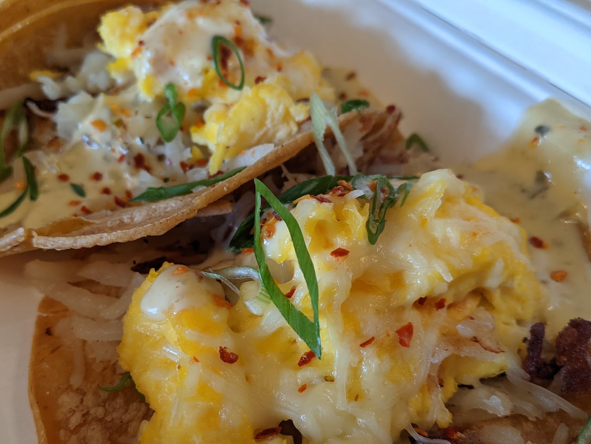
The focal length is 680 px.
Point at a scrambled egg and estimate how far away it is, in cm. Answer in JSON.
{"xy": [366, 331], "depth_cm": 11.9}
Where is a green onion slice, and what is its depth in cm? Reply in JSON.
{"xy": [304, 265], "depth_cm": 11.0}
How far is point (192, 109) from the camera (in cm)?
15.8
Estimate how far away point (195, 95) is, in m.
0.155
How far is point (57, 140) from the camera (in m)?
0.159
